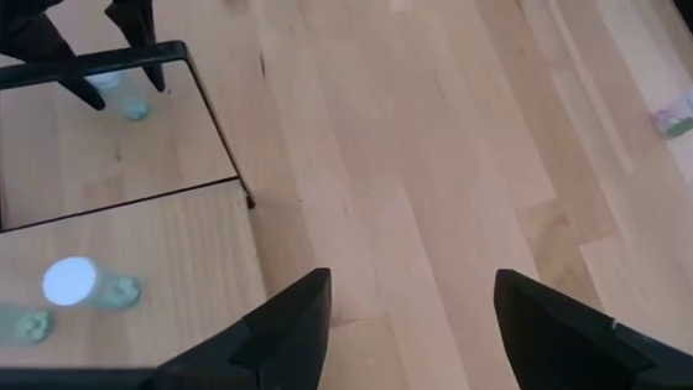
Operator: how much distance between gripper fingers and the translucent bottle located at x=118, y=91
Roughly is fine. Don't use digits.
Robot: Three hundred twenty-three millimetres.
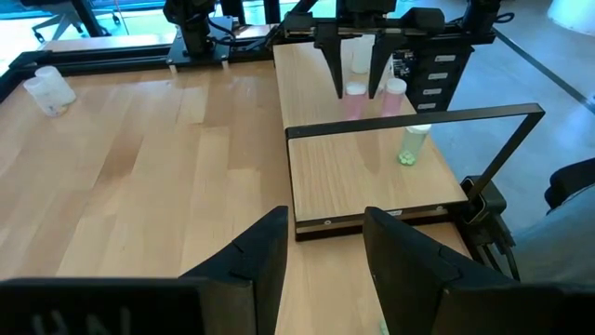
Operator: how much distance between gripper fingers and the pink bottle located at x=395, y=89
Roughly is fine. Don't use digits.
Robot: Three hundred twenty-one millimetres.
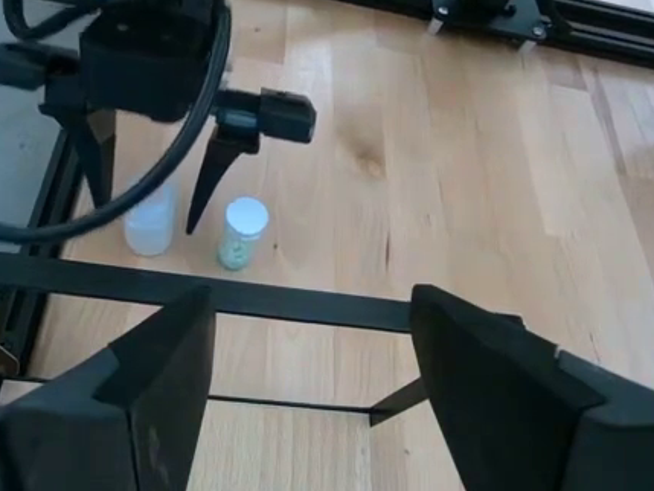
Operator: how much distance between gripper fingers and the white cap located at x=246, y=211
Roughly is fine. Don't use digits.
Robot: Two hundred millimetres.
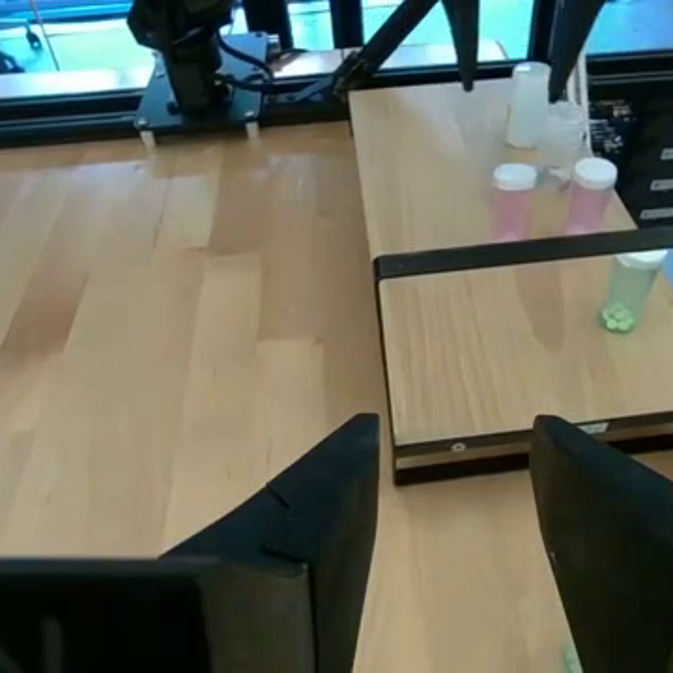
Operator: how much distance between gripper fingers and the pink bottle located at x=595, y=174
Roughly is fine. Don't use digits.
Robot: Three hundred twenty-four millimetres.
